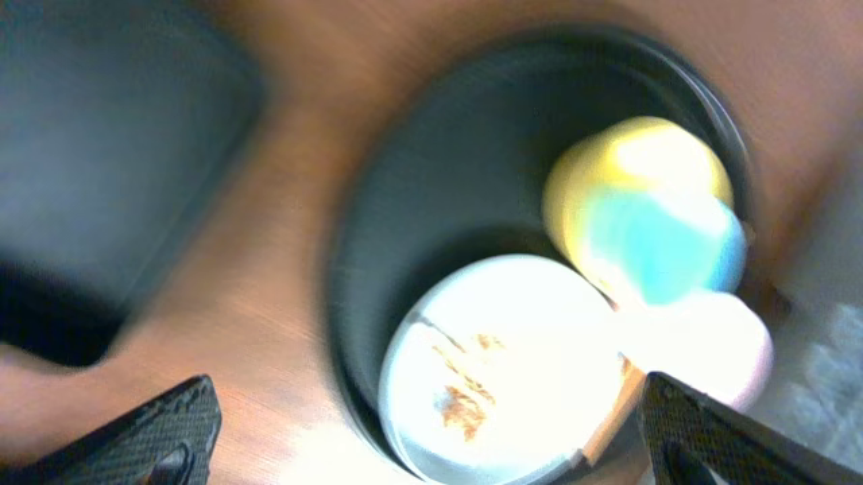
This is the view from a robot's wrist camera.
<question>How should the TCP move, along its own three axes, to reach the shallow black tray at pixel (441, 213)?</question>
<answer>right: 0.6 cm; down: 4.0 cm; forward: 20.5 cm</answer>
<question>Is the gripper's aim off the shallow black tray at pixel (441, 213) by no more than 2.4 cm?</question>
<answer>no</answer>
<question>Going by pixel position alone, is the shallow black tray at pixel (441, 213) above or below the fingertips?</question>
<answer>above</answer>
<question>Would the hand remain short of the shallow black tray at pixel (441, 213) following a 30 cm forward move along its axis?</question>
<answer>no</answer>
